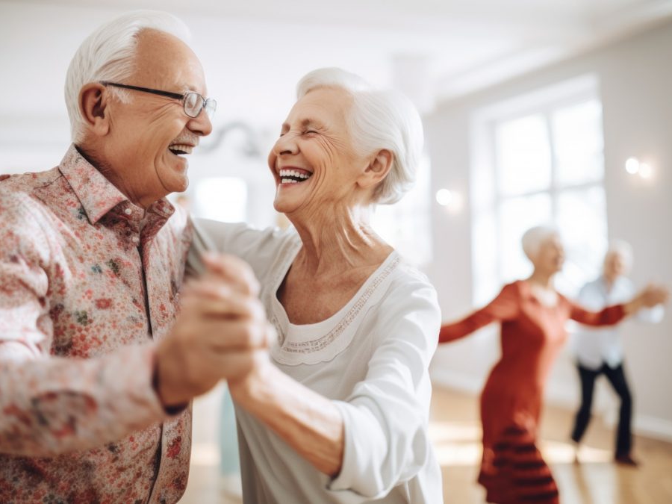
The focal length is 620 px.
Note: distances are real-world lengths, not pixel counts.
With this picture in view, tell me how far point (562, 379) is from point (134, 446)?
686cm

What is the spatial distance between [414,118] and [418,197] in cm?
828

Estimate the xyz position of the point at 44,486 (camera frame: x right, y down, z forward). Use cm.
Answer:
(-52, 42, 108)

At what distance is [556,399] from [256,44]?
16.9 feet

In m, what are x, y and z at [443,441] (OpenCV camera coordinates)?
(0.96, 1.70, 5.57)

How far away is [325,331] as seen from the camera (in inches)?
53.9

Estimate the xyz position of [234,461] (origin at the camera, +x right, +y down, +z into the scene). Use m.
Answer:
(-0.71, 1.47, 4.33)

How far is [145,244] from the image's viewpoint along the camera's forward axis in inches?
50.2

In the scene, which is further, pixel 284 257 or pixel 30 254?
pixel 284 257

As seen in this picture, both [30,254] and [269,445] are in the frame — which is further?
[269,445]

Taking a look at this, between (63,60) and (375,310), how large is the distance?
681 cm

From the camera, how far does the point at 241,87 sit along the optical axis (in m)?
8.09

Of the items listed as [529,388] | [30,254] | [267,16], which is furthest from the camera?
[267,16]

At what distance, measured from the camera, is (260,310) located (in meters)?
0.70

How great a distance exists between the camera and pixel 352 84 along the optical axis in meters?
1.53

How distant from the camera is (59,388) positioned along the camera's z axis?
710mm

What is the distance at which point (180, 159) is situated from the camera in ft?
4.37

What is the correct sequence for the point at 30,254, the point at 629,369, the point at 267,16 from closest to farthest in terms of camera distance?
the point at 30,254 < the point at 267,16 < the point at 629,369

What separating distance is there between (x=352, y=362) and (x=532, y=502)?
2248 mm

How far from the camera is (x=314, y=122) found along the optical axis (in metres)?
1.51

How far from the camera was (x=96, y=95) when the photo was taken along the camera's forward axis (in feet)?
4.00

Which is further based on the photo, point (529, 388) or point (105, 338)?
point (529, 388)

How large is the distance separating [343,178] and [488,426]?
2.33m
